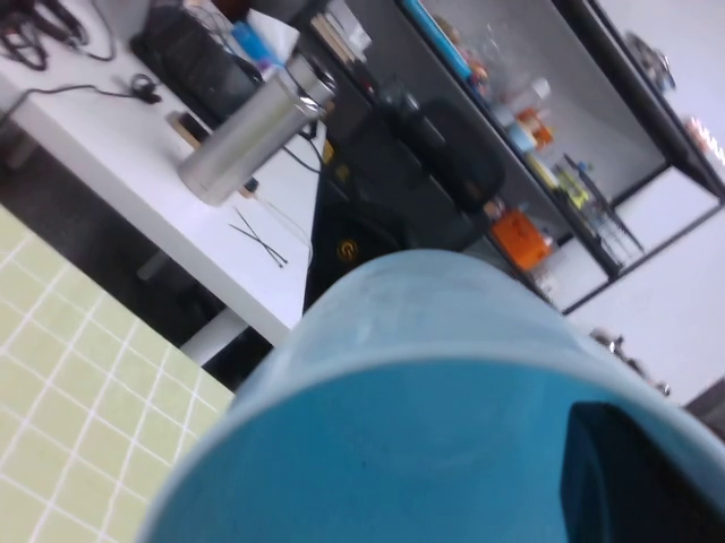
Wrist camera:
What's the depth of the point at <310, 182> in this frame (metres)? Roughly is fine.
1.48 m

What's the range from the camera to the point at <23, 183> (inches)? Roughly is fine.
76 in

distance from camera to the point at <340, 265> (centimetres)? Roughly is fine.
194 cm

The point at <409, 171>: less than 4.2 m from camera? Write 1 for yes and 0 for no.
1

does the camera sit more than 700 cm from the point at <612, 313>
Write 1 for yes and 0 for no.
0

